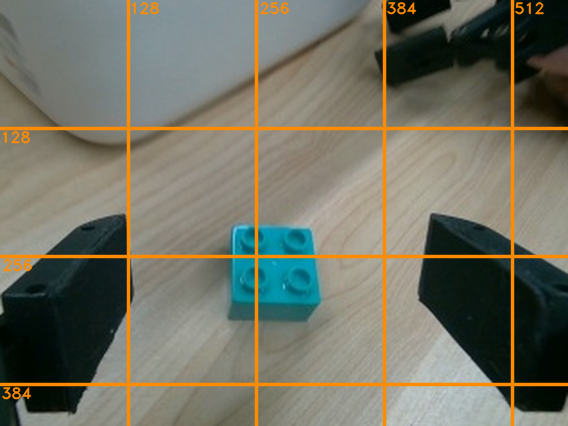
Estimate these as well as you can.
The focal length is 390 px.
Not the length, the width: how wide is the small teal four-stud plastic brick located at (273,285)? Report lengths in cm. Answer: ~3.2 centimeters
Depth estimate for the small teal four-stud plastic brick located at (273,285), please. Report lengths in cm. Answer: ~13.8 centimeters
